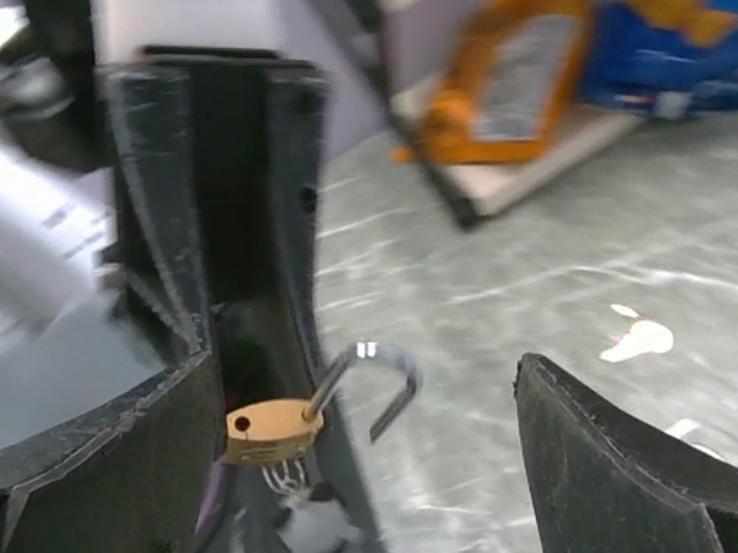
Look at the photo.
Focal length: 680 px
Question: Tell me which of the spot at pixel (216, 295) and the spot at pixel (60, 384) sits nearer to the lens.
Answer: the spot at pixel (216, 295)

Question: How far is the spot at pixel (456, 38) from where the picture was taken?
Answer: approximately 763 mm

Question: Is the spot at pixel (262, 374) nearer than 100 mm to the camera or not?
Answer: no

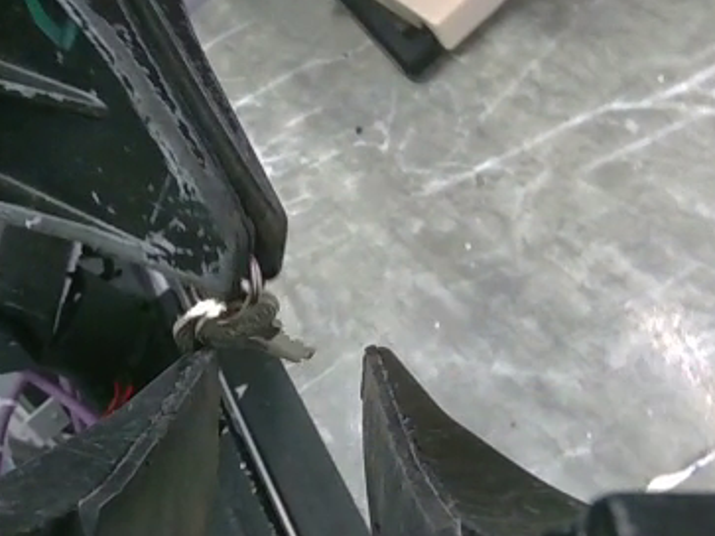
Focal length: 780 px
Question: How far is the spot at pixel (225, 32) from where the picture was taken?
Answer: approximately 594 mm

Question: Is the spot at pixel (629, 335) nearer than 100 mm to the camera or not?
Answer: no

